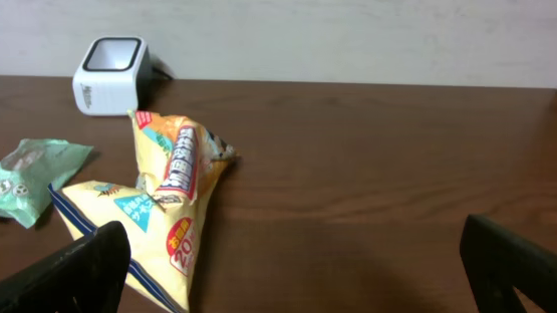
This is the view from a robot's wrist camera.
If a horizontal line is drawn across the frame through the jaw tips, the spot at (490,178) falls above it.
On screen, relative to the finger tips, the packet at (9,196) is higher.
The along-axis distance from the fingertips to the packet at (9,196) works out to 6.5 inches.
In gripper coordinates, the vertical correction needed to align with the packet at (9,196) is 4.0 inches down.
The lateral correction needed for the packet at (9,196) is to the left.
